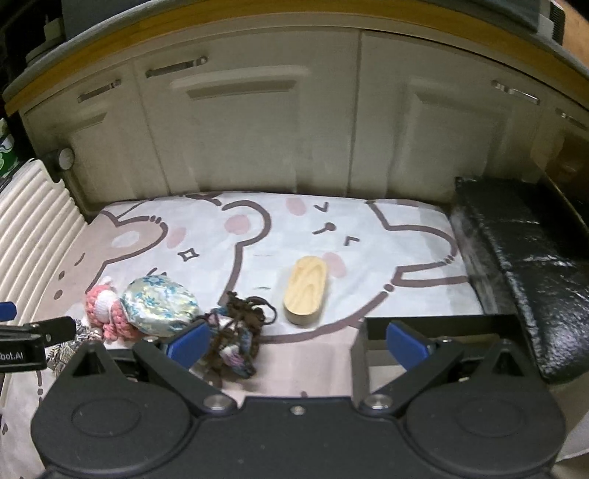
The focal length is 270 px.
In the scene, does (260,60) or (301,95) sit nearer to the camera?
(260,60)

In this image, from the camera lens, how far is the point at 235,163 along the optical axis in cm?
45.1

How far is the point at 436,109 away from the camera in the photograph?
0.343m

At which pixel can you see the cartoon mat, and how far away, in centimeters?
(368, 228), 42.9 centimeters

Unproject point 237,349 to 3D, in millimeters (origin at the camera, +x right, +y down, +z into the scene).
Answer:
(-61, 90, 249)

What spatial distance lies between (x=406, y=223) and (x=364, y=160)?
0.415 ft

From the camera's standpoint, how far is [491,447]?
1.32 inches

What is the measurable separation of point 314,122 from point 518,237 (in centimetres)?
35.1

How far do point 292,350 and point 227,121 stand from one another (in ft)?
1.154

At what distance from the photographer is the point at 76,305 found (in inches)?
12.97

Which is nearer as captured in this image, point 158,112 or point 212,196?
point 158,112

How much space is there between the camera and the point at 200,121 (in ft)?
1.274

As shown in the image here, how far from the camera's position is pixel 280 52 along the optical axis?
11.91 inches

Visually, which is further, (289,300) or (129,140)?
(129,140)

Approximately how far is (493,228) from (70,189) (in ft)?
2.709

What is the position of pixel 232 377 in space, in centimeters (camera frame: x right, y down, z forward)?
(-7.4, 13.2, 26.9)

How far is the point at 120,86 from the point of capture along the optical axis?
1.053ft

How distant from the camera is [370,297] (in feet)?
1.120
